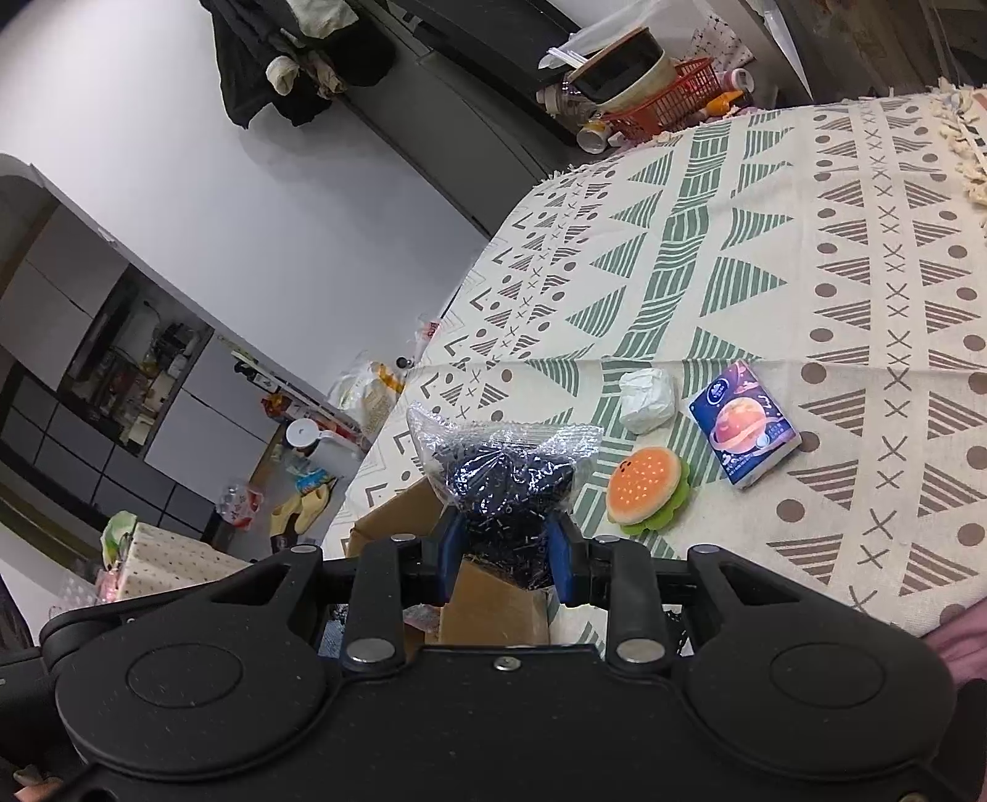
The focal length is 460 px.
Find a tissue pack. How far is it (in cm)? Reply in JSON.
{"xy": [741, 421], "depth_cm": 26.2}
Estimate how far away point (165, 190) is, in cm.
104.0
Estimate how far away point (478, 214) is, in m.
1.745
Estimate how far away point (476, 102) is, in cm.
75.2
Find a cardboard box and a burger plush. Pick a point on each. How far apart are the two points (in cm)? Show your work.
Cardboard box: pixel (488, 611), depth ~ 26.3 cm
Burger plush: pixel (649, 485), depth ~ 27.8 cm
Difference across the image ~ 12.6 cm
Depth difference = 27.8 - 26.3 = 1.5 cm
Distance = sqrt(difference across the image**2 + depth difference**2) = sqrt(12.6**2 + 1.5**2) = 12.7 cm
